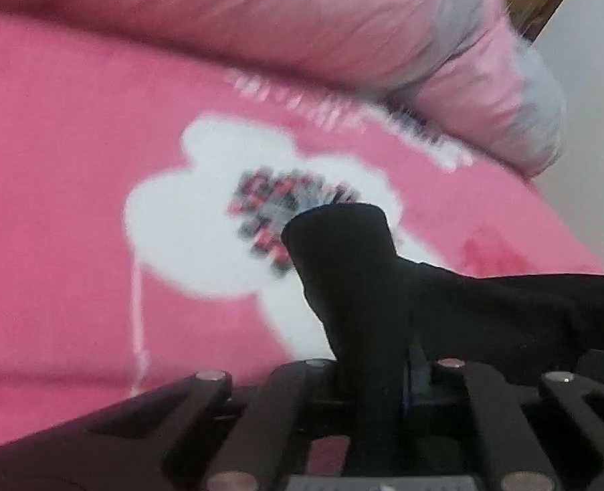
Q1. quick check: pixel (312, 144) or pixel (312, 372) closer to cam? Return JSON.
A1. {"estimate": "pixel (312, 372)"}

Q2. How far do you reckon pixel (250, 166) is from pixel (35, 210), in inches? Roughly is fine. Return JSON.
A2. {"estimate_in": 6}

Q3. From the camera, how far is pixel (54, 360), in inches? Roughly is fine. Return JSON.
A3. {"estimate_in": 6}

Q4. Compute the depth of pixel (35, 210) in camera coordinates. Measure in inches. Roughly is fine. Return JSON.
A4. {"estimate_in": 8}

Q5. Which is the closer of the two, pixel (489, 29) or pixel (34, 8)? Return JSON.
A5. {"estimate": "pixel (34, 8)"}

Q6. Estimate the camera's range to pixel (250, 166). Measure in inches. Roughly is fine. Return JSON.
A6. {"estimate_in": 13}

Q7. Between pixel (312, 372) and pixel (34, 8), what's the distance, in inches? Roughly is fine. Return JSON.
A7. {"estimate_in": 16}

